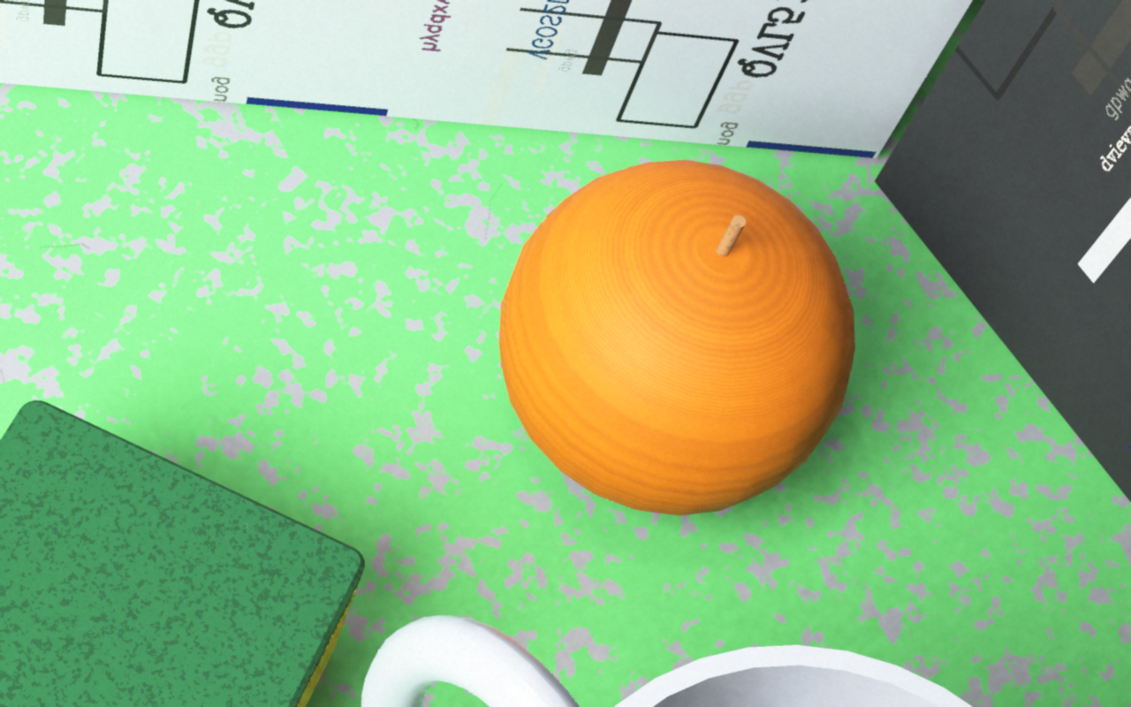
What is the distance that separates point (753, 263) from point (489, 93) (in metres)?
0.095

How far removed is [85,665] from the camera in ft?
1.232

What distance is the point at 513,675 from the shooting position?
32.7 cm

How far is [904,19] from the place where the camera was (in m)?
0.474

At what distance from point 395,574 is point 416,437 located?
31mm

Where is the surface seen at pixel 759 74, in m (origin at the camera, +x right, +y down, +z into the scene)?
(0.041, -0.060, 0.487)

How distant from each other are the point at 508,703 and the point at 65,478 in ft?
0.345

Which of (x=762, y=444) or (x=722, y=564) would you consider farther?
(x=722, y=564)

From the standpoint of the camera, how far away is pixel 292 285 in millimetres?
467

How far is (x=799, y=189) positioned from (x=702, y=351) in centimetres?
10.9

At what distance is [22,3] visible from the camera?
45.2 cm

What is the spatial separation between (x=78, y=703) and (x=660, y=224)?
13.5cm

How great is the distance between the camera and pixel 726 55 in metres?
0.481

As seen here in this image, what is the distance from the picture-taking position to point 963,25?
546 mm

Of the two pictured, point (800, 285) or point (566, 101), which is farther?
point (566, 101)

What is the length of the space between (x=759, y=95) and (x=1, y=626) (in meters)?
0.206

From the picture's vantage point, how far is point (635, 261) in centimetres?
41.5

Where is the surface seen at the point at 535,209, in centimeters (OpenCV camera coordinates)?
(-0.7, -3.1, 49.0)

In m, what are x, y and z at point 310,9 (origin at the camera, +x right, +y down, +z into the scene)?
(-0.051, -0.069, 0.459)

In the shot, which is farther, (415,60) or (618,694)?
(415,60)

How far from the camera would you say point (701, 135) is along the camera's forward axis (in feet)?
1.660

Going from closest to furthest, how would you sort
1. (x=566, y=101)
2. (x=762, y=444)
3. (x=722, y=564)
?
(x=762, y=444) → (x=722, y=564) → (x=566, y=101)

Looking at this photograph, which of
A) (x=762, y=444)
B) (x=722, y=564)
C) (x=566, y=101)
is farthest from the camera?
(x=566, y=101)
